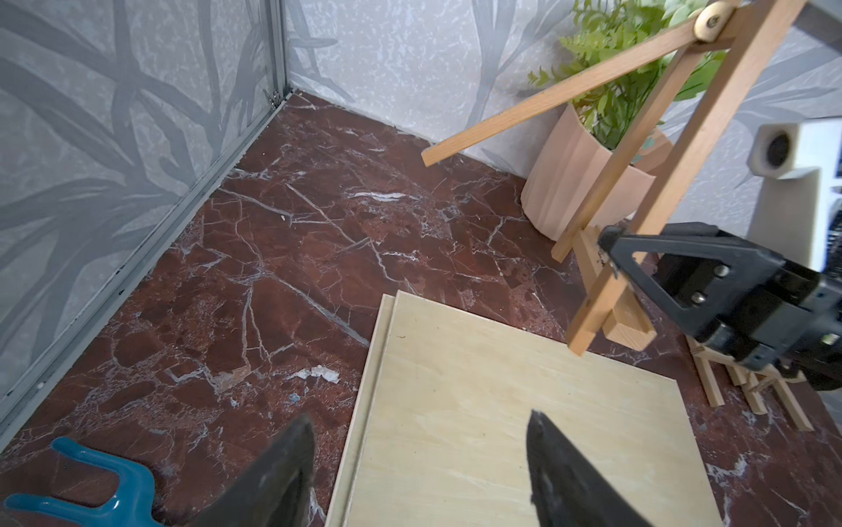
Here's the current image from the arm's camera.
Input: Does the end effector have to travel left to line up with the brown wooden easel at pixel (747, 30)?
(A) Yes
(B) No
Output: B
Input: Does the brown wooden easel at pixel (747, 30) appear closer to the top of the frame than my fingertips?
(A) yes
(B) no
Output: A
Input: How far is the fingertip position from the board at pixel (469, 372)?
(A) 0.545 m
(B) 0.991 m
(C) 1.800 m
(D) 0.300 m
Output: D
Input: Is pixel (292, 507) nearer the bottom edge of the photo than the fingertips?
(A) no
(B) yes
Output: B
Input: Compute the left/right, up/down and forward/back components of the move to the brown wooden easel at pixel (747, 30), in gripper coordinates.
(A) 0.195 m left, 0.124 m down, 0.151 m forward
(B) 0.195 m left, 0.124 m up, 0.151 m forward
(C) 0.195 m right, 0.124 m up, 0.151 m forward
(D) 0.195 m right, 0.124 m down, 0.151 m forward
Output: C
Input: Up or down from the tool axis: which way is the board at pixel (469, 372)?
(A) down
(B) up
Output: A
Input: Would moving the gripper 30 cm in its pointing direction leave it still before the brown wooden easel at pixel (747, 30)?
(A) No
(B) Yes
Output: A
